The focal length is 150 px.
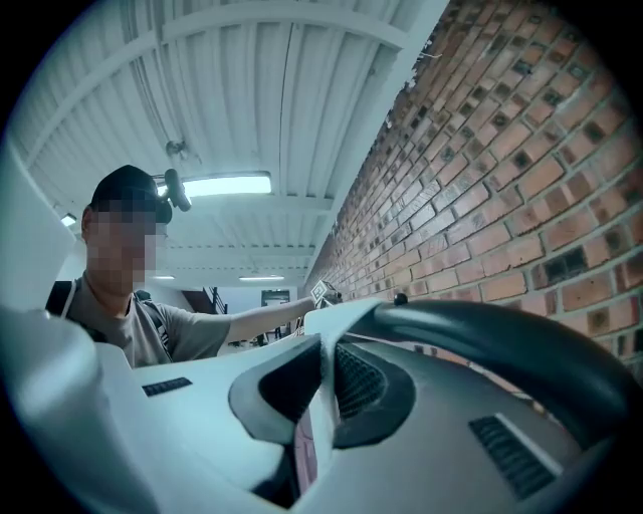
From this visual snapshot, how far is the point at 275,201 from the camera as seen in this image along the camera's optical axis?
1702mm

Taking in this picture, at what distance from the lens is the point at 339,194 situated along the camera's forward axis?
141.3 cm

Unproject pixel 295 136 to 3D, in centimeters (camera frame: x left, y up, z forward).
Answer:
(24.5, 104.3, 106.7)

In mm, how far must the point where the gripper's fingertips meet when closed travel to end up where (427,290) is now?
525

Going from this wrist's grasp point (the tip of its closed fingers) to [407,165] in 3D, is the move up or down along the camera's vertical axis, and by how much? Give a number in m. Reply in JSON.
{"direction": "up", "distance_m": 0.450}

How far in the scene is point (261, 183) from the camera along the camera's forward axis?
3.437 ft

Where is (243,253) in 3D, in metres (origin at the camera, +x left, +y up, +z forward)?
(1.674, 0.114, 2.913)

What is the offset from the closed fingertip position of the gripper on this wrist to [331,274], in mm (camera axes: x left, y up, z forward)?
(-79, -126, 1620)

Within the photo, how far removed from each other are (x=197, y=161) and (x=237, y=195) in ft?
1.953

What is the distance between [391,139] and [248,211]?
1619 millimetres

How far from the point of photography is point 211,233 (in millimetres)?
2277

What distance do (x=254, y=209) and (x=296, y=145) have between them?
0.860m

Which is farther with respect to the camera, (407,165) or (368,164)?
(368,164)

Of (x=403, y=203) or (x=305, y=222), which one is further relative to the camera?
(x=305, y=222)

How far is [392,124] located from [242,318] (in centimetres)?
107.9

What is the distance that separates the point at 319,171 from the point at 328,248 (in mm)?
882

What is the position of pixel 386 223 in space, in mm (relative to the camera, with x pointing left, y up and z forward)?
(-307, 178, 717)

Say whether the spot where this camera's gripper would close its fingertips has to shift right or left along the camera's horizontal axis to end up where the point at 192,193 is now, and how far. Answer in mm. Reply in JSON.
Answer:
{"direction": "left", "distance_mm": 1099}

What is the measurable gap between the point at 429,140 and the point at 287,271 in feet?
14.122

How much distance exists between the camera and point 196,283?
3.691m

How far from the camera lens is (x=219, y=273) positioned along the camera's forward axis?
386.0 centimetres

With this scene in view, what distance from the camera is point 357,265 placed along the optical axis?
105.6 centimetres

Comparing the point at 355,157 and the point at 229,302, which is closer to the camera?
the point at 355,157

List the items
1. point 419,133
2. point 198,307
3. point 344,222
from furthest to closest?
point 198,307 → point 344,222 → point 419,133

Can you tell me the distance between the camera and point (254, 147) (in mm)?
1097

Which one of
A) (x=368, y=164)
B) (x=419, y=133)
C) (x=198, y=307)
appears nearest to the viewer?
(x=419, y=133)

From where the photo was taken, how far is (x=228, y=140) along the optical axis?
3.201 ft
